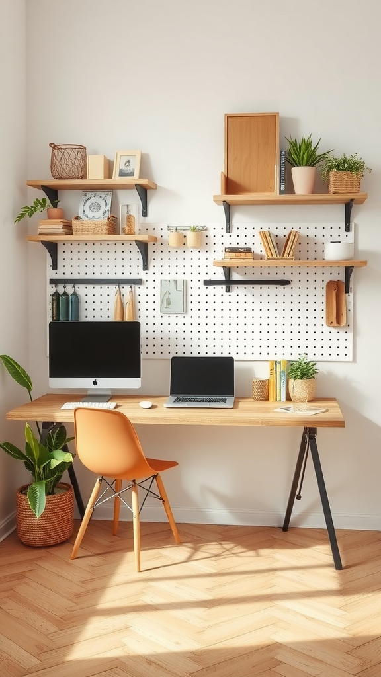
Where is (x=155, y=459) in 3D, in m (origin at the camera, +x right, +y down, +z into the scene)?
(-0.20, 0.68, 3.62)

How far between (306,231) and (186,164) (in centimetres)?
77

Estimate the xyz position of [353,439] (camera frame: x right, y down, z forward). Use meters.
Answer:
(0.90, 0.56, 3.58)

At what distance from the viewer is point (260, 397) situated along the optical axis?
3.45m

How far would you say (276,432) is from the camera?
3639 millimetres

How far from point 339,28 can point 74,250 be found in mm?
1873

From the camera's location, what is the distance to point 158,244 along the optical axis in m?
3.65

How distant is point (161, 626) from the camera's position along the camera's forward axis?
255cm

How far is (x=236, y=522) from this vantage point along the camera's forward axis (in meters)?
3.68

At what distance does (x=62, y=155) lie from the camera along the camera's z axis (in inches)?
140

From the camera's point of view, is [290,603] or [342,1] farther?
[342,1]

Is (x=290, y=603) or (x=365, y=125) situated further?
(x=365, y=125)

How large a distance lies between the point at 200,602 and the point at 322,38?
9.50 ft

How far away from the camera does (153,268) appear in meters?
3.66

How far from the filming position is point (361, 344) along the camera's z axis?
3.54m

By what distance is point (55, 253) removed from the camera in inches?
147

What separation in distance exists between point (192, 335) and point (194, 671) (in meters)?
1.83

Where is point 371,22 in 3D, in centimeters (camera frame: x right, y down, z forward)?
(95, -167, 342)

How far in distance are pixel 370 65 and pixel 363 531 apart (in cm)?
252

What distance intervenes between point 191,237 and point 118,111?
834mm

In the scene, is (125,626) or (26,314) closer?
(125,626)
